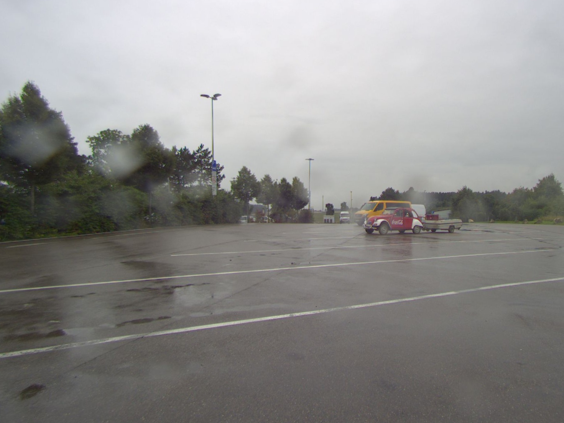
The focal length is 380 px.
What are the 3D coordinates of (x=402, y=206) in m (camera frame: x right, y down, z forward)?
(6.95, -0.29, 21.41)

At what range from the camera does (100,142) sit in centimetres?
5888

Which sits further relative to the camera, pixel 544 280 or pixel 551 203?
pixel 551 203

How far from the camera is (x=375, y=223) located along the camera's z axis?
20.8 metres

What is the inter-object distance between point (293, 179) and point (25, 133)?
4082cm

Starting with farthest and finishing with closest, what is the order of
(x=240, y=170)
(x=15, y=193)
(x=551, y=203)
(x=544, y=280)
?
(x=551, y=203) → (x=240, y=170) → (x=15, y=193) → (x=544, y=280)

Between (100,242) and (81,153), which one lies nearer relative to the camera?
(100,242)

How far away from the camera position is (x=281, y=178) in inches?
1957

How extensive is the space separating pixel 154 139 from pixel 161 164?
1948 mm

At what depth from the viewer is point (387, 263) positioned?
9545mm

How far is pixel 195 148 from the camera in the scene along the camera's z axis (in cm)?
6125

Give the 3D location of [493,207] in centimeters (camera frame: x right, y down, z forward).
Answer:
(4428, -83, 7659)

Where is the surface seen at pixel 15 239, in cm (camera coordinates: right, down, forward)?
(-1082, 107, 1606)

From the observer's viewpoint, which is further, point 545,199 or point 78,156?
point 545,199

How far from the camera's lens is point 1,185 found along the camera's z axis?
16533mm

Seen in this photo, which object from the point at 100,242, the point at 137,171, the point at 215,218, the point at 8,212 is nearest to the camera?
the point at 8,212

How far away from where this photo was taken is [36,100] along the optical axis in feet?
55.8

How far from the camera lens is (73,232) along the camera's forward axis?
1875 centimetres

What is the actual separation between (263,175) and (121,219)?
2345 cm

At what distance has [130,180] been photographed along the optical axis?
23.9 meters

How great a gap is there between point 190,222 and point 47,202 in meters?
11.2

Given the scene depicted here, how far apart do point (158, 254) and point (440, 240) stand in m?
17.4

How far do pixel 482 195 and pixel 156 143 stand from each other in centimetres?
6727
